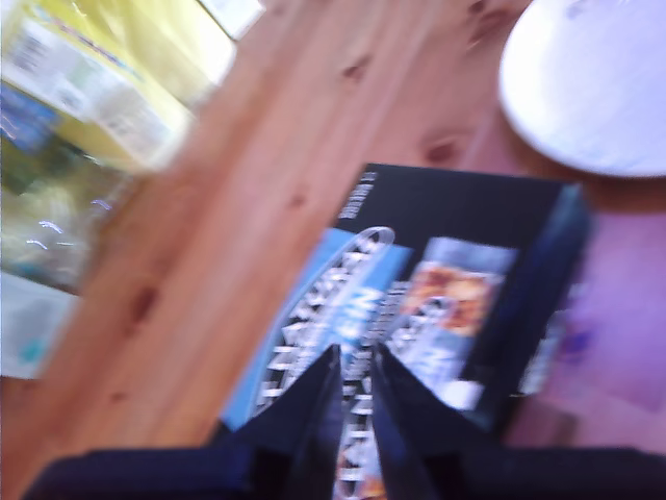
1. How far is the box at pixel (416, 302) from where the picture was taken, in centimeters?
24.1 centimeters
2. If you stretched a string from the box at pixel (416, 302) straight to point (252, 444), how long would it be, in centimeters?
16.9 centimeters
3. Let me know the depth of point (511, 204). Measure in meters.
0.248 meters
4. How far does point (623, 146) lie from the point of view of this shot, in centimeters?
32.1 centimeters
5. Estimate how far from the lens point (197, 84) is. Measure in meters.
0.576 meters
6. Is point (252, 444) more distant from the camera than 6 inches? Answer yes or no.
no
